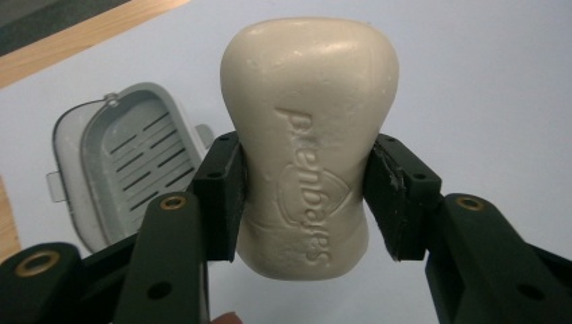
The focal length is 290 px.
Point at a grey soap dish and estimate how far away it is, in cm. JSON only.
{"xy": [130, 149], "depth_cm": 21.4}
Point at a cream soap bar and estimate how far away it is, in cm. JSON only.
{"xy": [310, 68], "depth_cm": 7.7}
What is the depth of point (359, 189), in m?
0.10
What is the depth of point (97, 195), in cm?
20.3
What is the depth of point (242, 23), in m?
0.29
